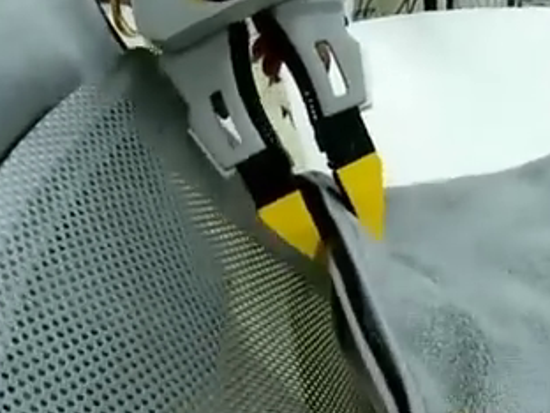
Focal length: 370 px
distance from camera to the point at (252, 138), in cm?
16.6 centimeters.
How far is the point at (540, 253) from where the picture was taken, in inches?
6.4 inches.
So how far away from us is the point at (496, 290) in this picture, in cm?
15.8 centimeters.
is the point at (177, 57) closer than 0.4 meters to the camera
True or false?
True.
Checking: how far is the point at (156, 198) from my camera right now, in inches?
6.9 inches.
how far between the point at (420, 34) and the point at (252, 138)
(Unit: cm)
48.9 centimeters.
